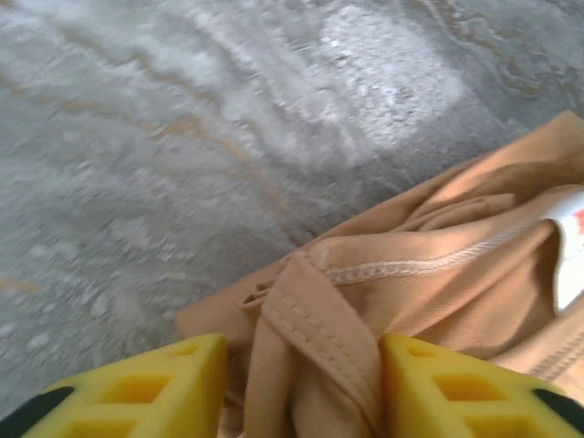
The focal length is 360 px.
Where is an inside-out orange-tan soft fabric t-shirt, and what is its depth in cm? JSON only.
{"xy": [463, 265], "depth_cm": 9.8}
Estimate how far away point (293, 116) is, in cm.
11.9
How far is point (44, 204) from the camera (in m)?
0.09
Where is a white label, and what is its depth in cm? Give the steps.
Pixel: (567, 214)
Edges: (563, 201), (563, 308)
Span in the image = 308 - 201 = 107 px
True span ≈ 3.3 cm
Distance = focal length × true span / span in the image = 360 × 3.3 / 107 = 11.1 cm
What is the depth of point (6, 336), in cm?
8.6
